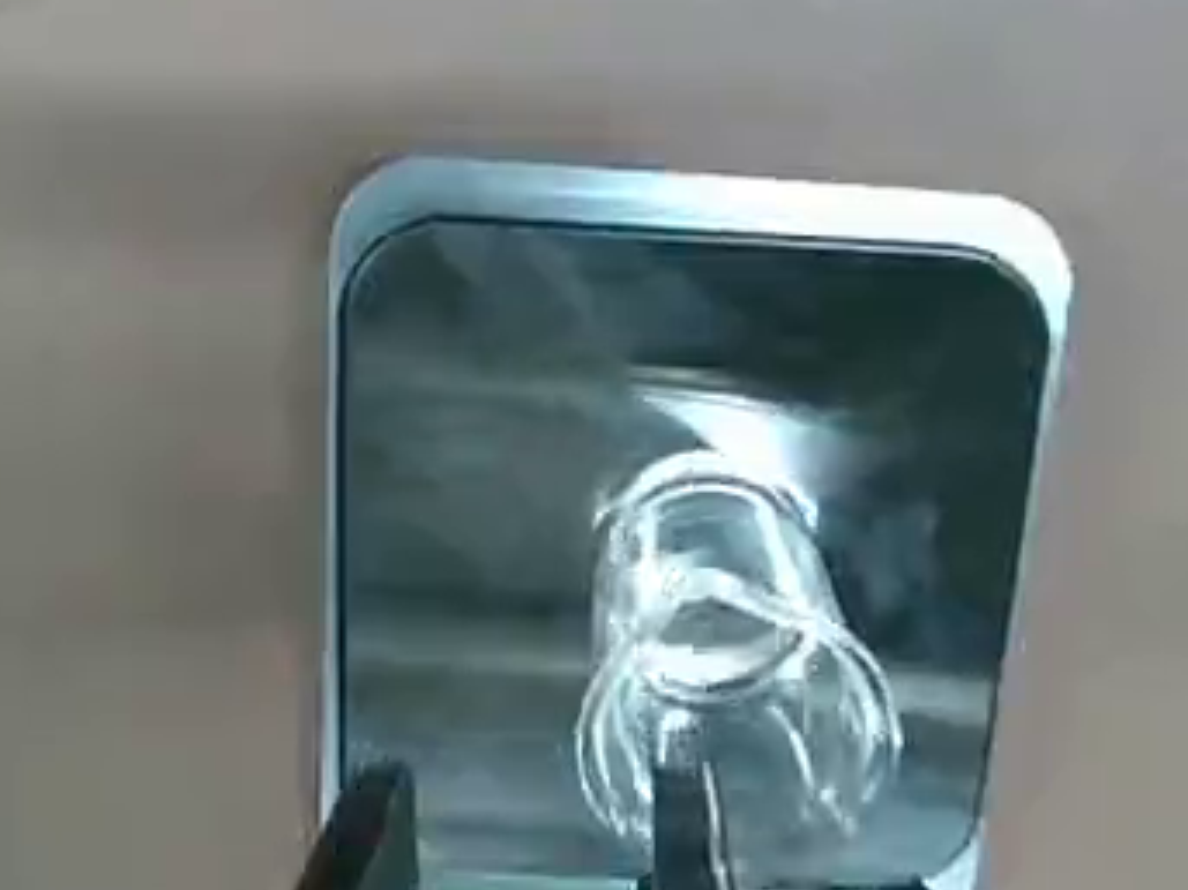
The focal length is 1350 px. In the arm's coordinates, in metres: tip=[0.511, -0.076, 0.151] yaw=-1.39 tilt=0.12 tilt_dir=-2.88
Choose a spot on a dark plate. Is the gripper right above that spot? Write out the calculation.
Dark plate: at (472, 417)
Going straight down, the gripper lands at: (567, 485)
Error right in the image ≈ -0.018 m
Error up in the image ≈ 0.014 m
Image right, in the arm's axes = (cos(yaw), sin(yaw)) = (cos(-1.39), sin(-1.39)) = (0.180, -0.984)
Image up, in the arm's axes = (-sin(yaw), cos(yaw)) = (0.984, 0.180)
Move = error right × image right + error up × image up = -0.018 × (0.180, -0.984) + 0.014 × (0.984, 0.180) = (0.011, 0.020) m
Target = tip + move = (0.511, -0.076) + (0.011, 0.020) = (0.522, -0.056) m
Length of the move = √(0.011² + 0.020²) = 0.023 m
Lined up (within 0.02 m)? 0.023 ≥ 0.02, so no
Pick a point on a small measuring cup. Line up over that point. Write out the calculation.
Small measuring cup: at (736, 677)
Going straight down, the gripper lands at: (567, 485)
Error right in the image ≈ 0.034 m
Error up in the image ≈ -0.037 m
Image right, in the arm's axes = (cos(yaw), sin(yaw)) = (cos(-1.39), sin(-1.39)) = (0.180, -0.984)
Image up, in the arm's axes = (-sin(yaw), cos(yaw)) = (0.984, 0.180)
Move = error right × image right + error up × image up = 0.034 × (0.180, -0.984) + (-0.037) × (0.984, 0.180) = (-0.030, -0.040) m
Target = tip + move = (0.511, -0.076) + (-0.030, -0.040) = (0.481, -0.116) m
Length of the move = √((-0.030)² + (-0.040)²) = 0.050 m
Lined up before moving (within 0.02 m)? 0.050 ≥ 0.02, so no
